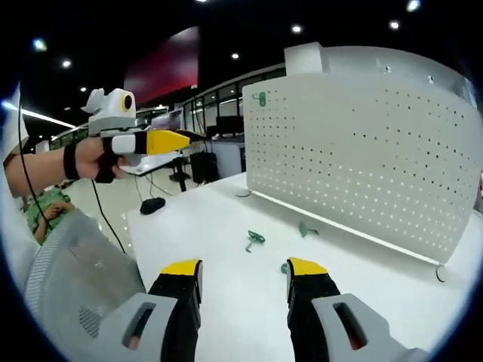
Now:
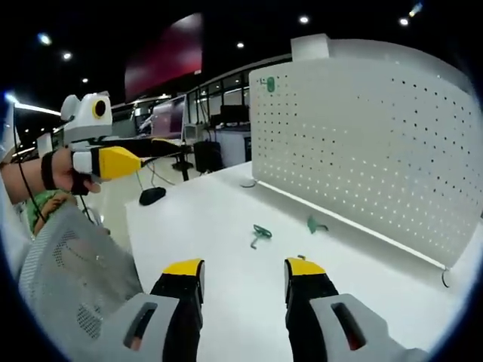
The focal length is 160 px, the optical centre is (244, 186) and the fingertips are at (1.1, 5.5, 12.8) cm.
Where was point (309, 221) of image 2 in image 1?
[301, 226]
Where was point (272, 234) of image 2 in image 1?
[265, 239]
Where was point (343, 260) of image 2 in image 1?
[333, 261]
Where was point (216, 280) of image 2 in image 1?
[213, 282]
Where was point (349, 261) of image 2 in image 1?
[339, 261]
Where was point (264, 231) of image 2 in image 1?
[258, 236]
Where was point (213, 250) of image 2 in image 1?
[211, 253]
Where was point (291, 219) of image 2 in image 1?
[283, 225]
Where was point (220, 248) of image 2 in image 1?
[217, 252]
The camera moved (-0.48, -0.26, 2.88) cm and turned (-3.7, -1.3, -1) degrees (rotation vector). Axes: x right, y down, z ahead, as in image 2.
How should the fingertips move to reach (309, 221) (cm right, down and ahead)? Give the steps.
Same point in image 1: (301, 226)
Lens distortion: small
Corrected for the turn = (301, 226) rotated by (3.7, 1.3, 1) degrees = (304, 216)
Disparity in x = 304 - 309 = -5 px, too small to triangulate
Depth ≈ 32.8 cm
Right of the camera ≈ 14.6 cm
Down from the camera ≈ 7.8 cm
Offset = (right, down, depth) - fingertips = (14.6, 7.8, 32.8) - (1.1, 5.5, 12.8) = (13.5, 2.3, 20.0) cm
Would closing now pinch that exact spot? no
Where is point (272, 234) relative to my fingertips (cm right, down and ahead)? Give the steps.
Same point in image 1: (265, 239)
Lens distortion: small
Corrected for the turn = (265, 239) rotated by (3.7, 1.3, 1) degrees = (267, 228)
Disparity in y = 228 - 234 = -6 px, too small to triangulate
Depth ≈ 31.3 cm
Right of the camera ≈ 5.7 cm
Down from the camera ≈ 9.9 cm
Offset = (right, down, depth) - fingertips = (5.7, 9.9, 31.3) - (1.1, 5.5, 12.8) = (4.6, 4.4, 18.5) cm
Would closing now pinch that exact spot? no
